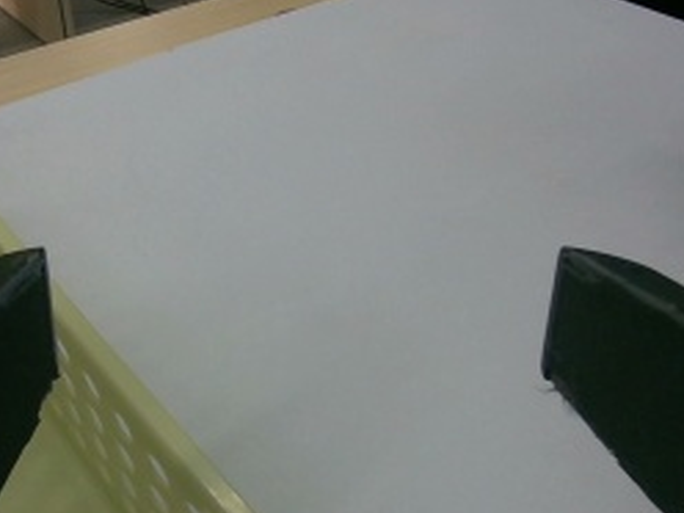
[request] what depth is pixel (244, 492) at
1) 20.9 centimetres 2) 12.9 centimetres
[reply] 1
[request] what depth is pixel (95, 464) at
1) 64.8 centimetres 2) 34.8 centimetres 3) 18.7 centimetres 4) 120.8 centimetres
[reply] 3
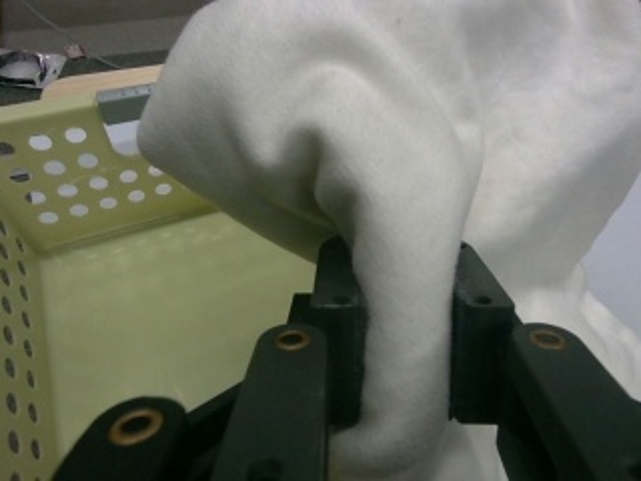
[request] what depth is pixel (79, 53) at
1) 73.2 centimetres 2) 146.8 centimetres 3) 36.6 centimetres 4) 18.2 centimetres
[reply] 2
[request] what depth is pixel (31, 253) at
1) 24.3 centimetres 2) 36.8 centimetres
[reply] 1
